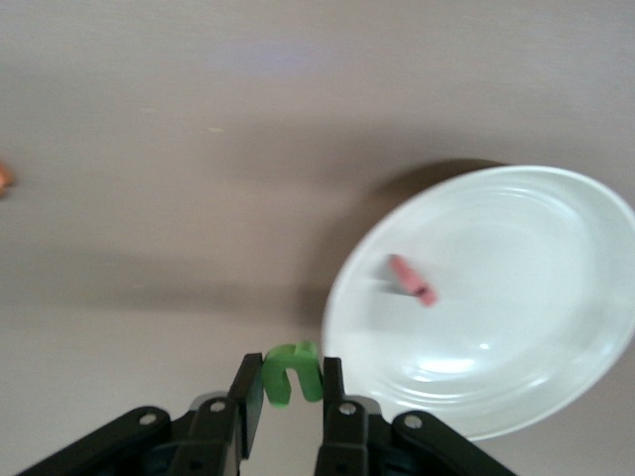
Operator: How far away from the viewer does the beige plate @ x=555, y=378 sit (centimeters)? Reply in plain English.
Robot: The beige plate @ x=555, y=378 is at a depth of 27 cm.
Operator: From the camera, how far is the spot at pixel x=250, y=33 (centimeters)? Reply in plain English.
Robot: The camera sees the spot at pixel x=250, y=33 at a depth of 18 cm.
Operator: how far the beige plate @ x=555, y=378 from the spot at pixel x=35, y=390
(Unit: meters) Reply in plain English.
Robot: The straight-line distance between the beige plate @ x=555, y=378 and the spot at pixel x=35, y=390 is 0.35 m.
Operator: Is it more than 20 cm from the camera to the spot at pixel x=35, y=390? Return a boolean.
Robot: True
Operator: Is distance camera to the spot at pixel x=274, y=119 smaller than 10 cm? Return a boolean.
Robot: False
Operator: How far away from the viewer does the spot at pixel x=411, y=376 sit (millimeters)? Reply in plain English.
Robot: The camera is separated from the spot at pixel x=411, y=376 by 267 mm.
